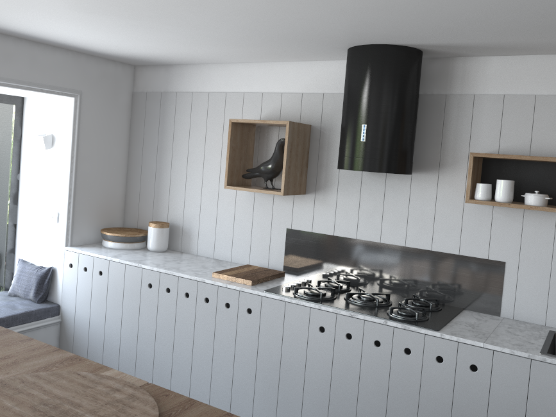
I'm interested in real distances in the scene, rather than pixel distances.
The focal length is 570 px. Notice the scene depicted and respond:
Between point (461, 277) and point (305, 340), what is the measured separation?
942 mm

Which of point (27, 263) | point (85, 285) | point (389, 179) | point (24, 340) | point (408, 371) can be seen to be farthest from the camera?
point (27, 263)

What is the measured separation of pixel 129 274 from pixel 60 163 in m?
1.03

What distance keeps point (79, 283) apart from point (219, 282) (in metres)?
1.23

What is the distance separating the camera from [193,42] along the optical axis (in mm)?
3259

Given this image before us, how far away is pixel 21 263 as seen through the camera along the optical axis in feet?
13.9

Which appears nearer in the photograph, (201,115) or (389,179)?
(389,179)

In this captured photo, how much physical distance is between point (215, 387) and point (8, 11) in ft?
7.80

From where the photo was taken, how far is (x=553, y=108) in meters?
2.96

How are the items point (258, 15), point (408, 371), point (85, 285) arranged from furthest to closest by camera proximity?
point (85, 285), point (408, 371), point (258, 15)

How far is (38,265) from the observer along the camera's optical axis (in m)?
4.22

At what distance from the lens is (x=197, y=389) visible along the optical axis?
3483mm

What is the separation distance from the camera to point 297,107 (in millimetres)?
3701

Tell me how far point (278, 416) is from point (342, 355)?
556mm

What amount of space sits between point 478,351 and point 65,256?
9.29ft

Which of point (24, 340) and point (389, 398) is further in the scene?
point (389, 398)

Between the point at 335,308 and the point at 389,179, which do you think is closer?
the point at 335,308

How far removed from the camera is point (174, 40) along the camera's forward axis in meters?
3.26

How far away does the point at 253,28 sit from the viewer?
2.80m

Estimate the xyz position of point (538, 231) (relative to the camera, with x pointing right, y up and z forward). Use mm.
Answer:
(1355, -119, 3031)

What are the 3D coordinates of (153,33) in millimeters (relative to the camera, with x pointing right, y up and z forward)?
(-693, 973, 3073)

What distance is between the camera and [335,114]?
3.57 meters

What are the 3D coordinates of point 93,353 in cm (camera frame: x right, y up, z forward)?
(-127, -100, 393)
